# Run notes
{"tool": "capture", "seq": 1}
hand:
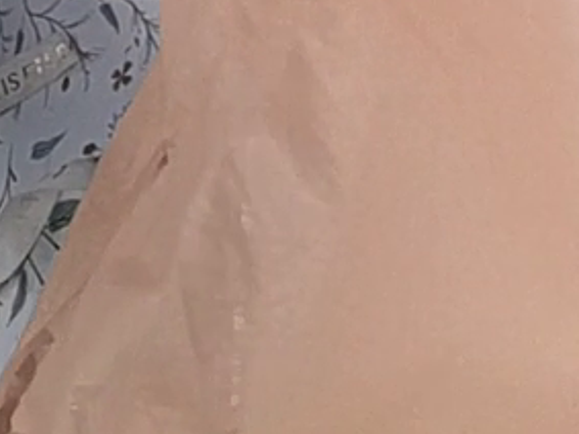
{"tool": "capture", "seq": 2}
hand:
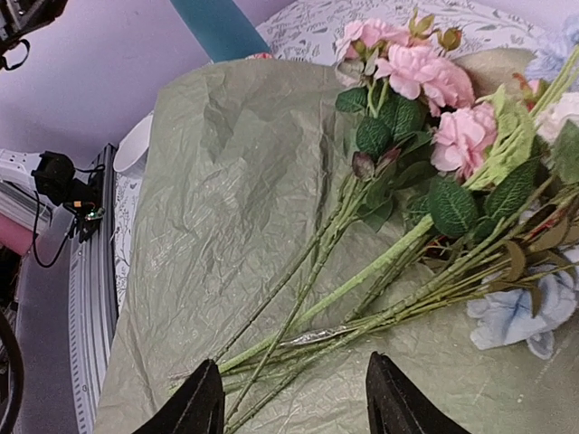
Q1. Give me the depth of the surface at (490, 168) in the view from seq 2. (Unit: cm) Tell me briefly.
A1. That's 17.2 centimeters.

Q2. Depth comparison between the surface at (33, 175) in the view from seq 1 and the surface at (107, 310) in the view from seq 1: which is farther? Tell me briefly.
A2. I'd go with the surface at (33, 175) in the view from seq 1.

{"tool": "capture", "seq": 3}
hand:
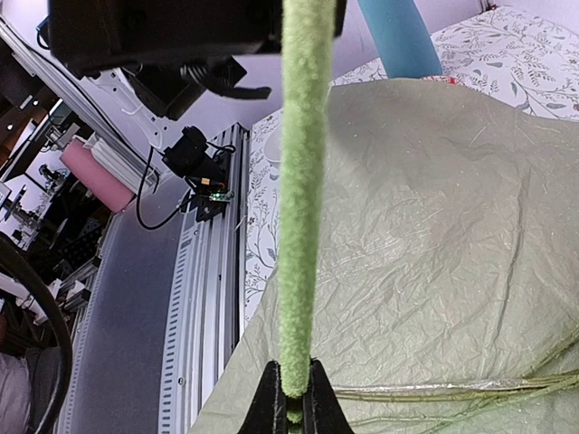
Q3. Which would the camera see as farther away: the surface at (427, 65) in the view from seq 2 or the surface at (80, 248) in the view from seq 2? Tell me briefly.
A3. The farther one is the surface at (80, 248) in the view from seq 2.

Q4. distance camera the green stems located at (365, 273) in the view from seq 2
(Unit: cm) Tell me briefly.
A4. Its depth is about 21.4 centimeters.

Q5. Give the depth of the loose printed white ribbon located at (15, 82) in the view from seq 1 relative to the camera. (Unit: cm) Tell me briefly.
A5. I'd estimate 34.7 centimeters.

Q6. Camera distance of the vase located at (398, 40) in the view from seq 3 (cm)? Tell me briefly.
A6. Maybe 39.1 centimeters.

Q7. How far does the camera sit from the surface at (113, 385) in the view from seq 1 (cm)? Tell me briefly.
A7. 22.3 centimeters, roughly.

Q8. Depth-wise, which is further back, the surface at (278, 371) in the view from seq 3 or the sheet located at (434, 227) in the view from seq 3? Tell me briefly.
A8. The sheet located at (434, 227) in the view from seq 3 sits farther back.

